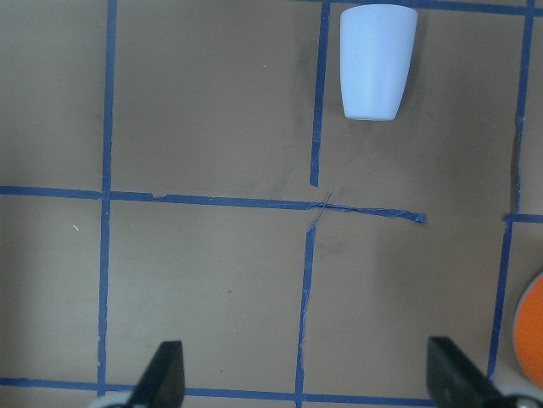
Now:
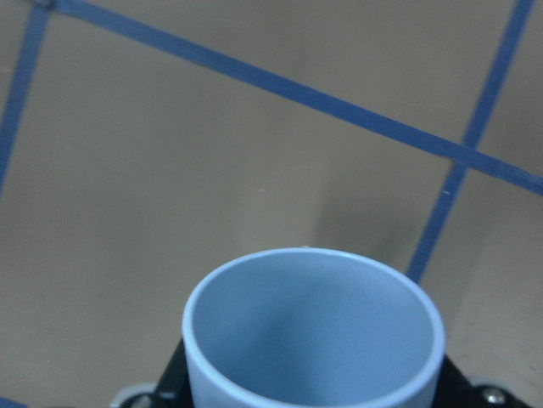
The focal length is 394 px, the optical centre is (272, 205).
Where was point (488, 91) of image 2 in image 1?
out of view
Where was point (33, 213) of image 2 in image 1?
[113, 105]
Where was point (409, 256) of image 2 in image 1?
[298, 56]
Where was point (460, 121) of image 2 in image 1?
out of view
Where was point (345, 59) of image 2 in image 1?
out of view
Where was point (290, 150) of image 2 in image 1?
[221, 27]
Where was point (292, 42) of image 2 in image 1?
out of view
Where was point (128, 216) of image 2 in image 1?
[158, 89]
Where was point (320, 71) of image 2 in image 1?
out of view
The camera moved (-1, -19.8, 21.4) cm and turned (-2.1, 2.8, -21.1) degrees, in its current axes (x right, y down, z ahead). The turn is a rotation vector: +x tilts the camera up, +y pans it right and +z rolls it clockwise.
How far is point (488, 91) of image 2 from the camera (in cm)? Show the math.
In image 1: out of view, so can't triangulate
Depth ≈ 22.1 cm
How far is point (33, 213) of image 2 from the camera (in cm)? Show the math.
In image 1: (113, 105)
Lens distortion: small
With the camera's turn undone = (113, 105) rotated by (2.1, -2.8, 21.1) degrees = (140, 32)
Disparity in y = 32 − 213 = -181 px
Pixels from centre = 32 − 205 = -173 px
Depth = (focal length × move down − pixels from centre × move ahead) ÷ disparity = (394 × (-19.8) − (-173) × 21.4) ÷ (-181) = (-7801.2 − (-3702.2)) ÷ (-181) = -4099 ÷ (-181) = 22.6 cm
